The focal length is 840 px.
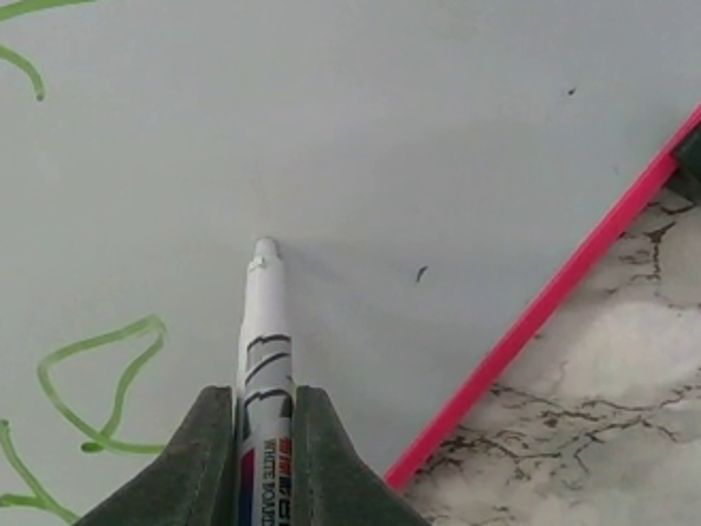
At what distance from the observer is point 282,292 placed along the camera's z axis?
0.556 feet

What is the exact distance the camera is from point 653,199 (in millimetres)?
222

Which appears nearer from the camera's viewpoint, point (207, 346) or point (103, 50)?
point (103, 50)

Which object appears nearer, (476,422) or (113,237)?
(113,237)

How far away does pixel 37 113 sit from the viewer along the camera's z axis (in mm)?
161

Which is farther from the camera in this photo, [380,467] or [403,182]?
[380,467]

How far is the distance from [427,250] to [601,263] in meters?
0.06

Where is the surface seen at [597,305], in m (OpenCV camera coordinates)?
(0.065, 0.011, 0.224)

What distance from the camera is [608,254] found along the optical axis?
8.84 inches

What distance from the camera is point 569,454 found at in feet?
0.73

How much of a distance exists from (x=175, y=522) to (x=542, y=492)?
0.16m

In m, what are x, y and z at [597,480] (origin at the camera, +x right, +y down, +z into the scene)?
(0.064, 0.057, 0.218)

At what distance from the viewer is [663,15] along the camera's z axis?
18.4cm

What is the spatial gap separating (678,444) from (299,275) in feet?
0.35

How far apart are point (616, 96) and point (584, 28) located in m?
0.02

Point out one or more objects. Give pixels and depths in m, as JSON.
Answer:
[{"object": "marker", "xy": [263, 316], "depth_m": 0.159}]

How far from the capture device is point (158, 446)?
0.648 feet

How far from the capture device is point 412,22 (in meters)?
0.17
